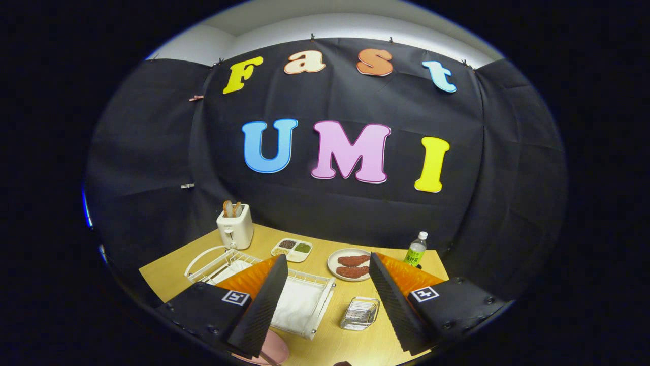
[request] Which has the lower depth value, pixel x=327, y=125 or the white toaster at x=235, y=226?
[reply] the white toaster at x=235, y=226
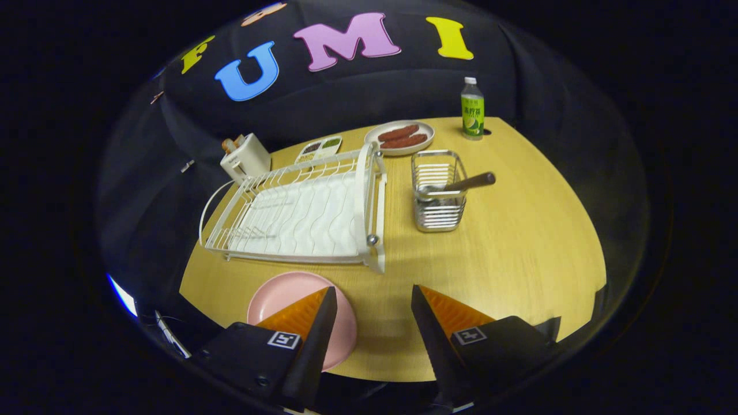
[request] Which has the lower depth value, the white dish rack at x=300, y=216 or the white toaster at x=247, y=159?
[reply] the white dish rack
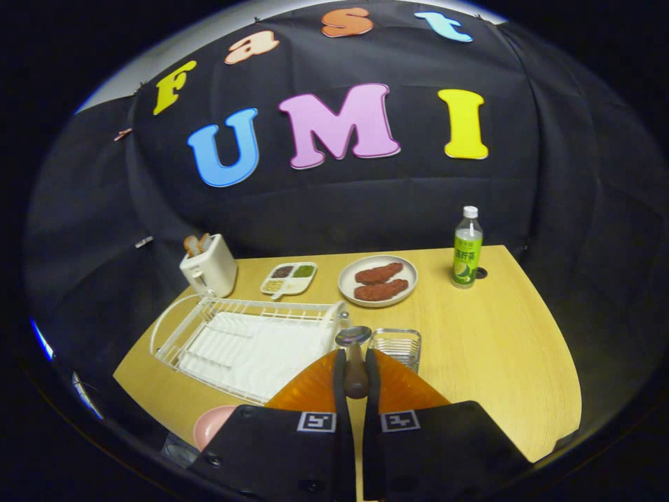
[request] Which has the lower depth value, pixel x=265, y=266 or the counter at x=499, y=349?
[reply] the counter at x=499, y=349
